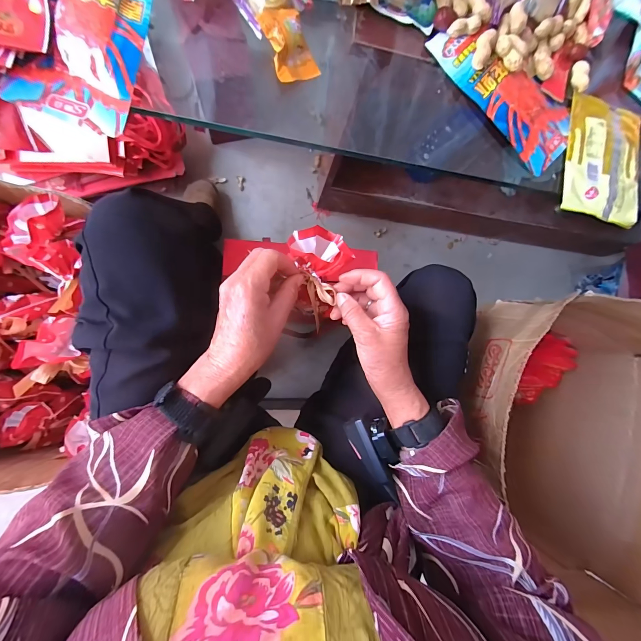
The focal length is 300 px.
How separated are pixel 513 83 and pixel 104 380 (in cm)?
53.0

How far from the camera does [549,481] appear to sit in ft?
2.103

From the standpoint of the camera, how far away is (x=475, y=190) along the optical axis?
70.3 cm

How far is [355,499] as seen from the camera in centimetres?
30.2

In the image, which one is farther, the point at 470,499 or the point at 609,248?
the point at 609,248

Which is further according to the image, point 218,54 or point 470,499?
point 218,54

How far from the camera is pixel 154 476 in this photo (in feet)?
0.792

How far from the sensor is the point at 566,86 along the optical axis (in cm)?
35.6

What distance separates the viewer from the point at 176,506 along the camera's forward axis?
28.0cm

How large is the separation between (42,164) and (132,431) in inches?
28.83

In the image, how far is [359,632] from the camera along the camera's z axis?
0.181 metres

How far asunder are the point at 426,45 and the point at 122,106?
32.6 cm

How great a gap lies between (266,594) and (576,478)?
706 mm

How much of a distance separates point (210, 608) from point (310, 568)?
68mm

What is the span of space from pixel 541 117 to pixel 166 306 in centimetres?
45.7

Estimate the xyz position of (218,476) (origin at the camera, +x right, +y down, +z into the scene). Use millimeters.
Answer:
(-107, 163, 311)

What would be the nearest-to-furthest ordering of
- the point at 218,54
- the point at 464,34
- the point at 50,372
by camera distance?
1. the point at 464,34
2. the point at 50,372
3. the point at 218,54

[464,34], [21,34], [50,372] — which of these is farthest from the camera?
[50,372]

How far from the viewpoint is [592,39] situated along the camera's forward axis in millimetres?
343

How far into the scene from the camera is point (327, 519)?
0.288 m

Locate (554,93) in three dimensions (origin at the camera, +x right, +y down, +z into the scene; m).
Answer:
(0.276, -0.268, 0.351)

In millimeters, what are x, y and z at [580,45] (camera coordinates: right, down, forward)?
(304, -321, 348)
